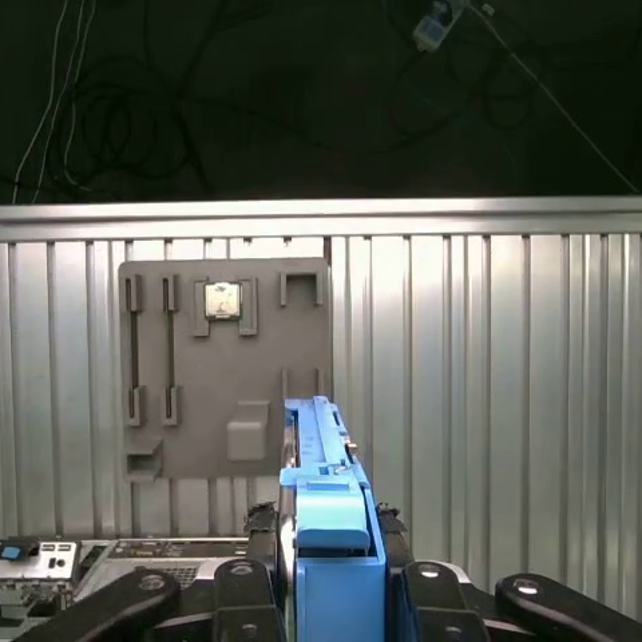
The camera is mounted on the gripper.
- Can I get the width of the grey fixture plate at pixel column 228, row 369? [m] Tell me briefly.
- I'd put it at 0.206 m.
- Could you check which is nearer to the camera, the disk at pixel column 320, row 447 or the ribbed table at pixel column 523, row 400? Tell me briefly.
- That's the disk.
- How far away from the viewer does the grey fixture plate at pixel column 228, row 369 sit? [m] Tell me briefly.
- The grey fixture plate at pixel column 228, row 369 sits about 0.525 m away.
